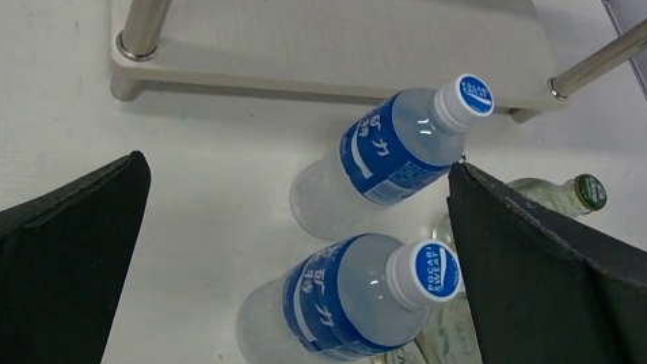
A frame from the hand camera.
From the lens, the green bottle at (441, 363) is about 36 cm away.
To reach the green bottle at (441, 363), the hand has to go right.
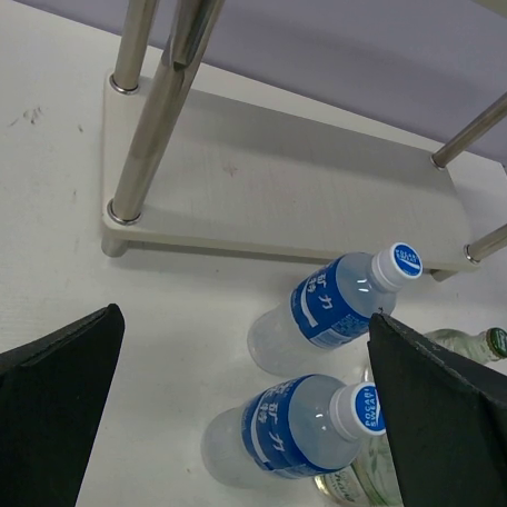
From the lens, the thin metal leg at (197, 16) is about 23 cm away.
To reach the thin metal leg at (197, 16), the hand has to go left.
